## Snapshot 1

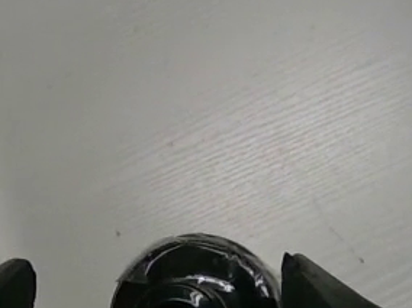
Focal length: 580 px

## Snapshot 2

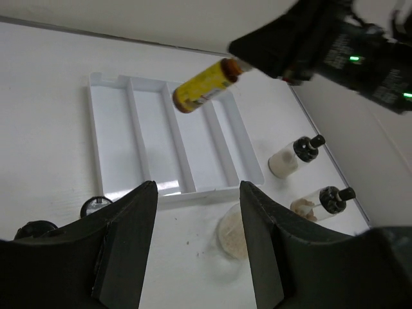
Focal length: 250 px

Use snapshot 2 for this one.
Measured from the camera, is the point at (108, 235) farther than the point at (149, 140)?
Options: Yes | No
No

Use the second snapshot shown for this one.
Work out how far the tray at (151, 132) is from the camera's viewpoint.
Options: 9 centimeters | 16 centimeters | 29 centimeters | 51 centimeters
51 centimeters

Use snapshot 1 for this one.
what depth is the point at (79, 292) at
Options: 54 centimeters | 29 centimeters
29 centimeters

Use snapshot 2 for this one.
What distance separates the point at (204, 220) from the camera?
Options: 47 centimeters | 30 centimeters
47 centimeters

